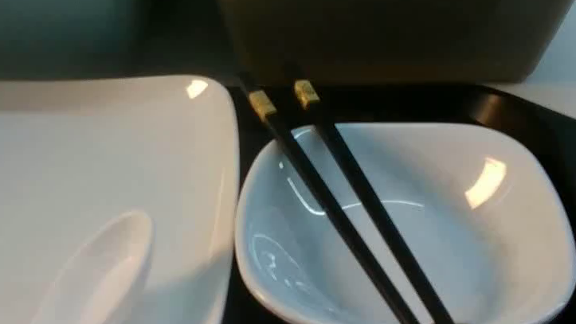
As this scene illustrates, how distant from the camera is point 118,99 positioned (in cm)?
38.5

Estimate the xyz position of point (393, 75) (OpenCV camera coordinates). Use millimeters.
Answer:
(60, -49, 417)

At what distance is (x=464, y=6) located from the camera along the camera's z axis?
37.5 cm

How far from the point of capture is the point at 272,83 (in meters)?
0.423

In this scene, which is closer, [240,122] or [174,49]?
[240,122]

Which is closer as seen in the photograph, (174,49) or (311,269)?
(311,269)

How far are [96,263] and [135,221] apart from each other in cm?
2.6

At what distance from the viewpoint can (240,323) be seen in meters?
0.286

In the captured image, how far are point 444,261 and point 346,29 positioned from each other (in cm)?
14.3

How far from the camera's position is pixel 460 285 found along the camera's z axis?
0.297 m

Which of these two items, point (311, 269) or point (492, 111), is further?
point (492, 111)

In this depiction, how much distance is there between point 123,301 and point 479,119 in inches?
8.04

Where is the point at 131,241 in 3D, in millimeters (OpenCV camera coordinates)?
(-68, 35, 311)

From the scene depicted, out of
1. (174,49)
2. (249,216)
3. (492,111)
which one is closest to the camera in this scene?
(249,216)

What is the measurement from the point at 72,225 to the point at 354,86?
168mm

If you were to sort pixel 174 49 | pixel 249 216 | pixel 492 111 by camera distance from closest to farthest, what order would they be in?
pixel 249 216
pixel 492 111
pixel 174 49

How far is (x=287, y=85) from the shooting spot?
1.360 feet

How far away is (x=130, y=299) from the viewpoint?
0.937 feet

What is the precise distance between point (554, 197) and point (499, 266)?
0.115 ft

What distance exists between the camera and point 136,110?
1.241ft

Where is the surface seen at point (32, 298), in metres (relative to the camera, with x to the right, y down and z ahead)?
(-0.107, 0.057, 0.297)

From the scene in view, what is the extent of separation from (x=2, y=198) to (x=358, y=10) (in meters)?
0.201

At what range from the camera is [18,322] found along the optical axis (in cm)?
28.8
